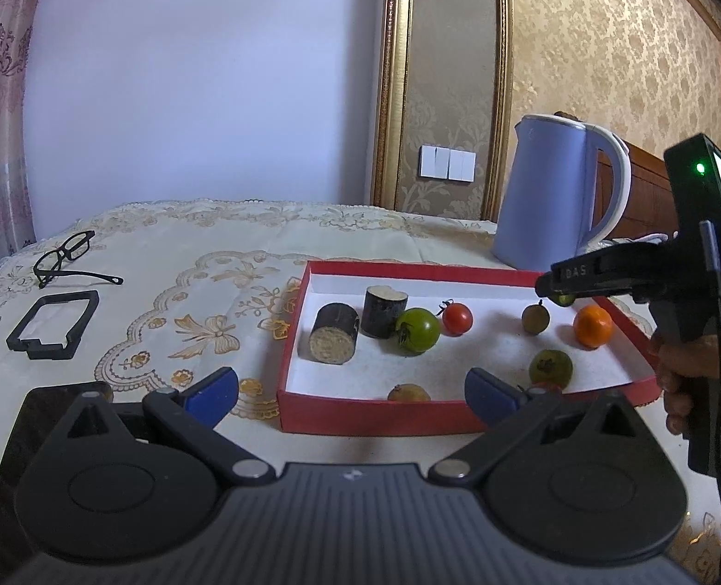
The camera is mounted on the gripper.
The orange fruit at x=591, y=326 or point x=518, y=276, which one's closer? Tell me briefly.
The orange fruit at x=591, y=326 sits closer.
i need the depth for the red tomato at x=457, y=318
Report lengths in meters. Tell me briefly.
About 0.289 m.
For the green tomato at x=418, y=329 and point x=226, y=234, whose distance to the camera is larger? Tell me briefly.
That's point x=226, y=234.
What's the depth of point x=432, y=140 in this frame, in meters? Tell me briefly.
Roughly 0.898 m.
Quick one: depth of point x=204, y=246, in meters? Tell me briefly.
0.454 m or so.
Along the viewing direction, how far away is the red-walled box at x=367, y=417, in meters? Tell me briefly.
Maybe 0.182 m.
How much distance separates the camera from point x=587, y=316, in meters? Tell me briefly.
About 0.282 m.
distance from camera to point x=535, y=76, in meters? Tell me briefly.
0.886 m from the camera.
